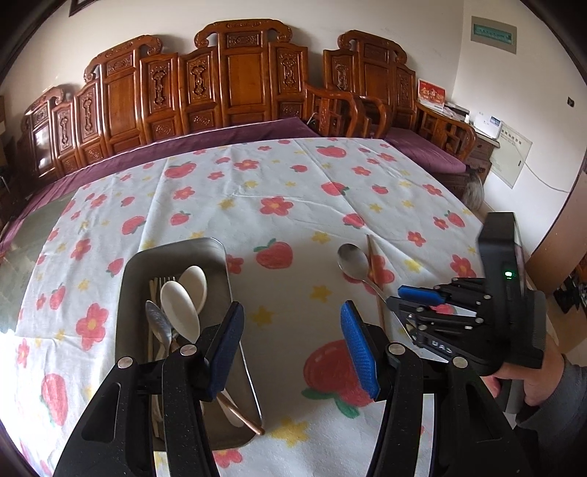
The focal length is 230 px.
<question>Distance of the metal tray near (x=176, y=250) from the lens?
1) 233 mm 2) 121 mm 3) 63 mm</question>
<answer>1)</answer>
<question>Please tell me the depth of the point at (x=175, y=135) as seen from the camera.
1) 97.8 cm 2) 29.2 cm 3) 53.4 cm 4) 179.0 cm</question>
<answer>1)</answer>
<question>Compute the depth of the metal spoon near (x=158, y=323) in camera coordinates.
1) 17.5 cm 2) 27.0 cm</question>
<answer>1)</answer>
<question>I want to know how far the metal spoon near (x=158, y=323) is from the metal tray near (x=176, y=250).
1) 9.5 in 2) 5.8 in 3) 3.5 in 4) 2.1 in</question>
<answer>3)</answer>
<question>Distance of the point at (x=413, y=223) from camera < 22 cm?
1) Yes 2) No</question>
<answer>2)</answer>
